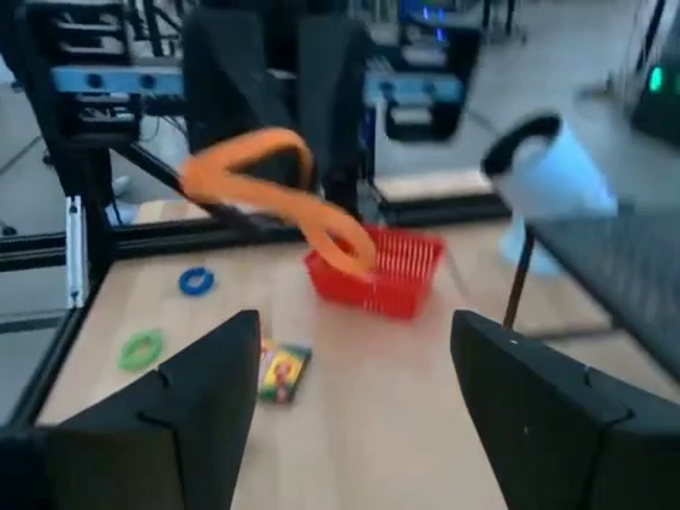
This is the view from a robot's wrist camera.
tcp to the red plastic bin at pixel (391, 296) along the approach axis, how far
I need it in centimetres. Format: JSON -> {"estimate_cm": 38.1}
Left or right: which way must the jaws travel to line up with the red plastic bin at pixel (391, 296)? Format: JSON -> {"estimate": "right"}
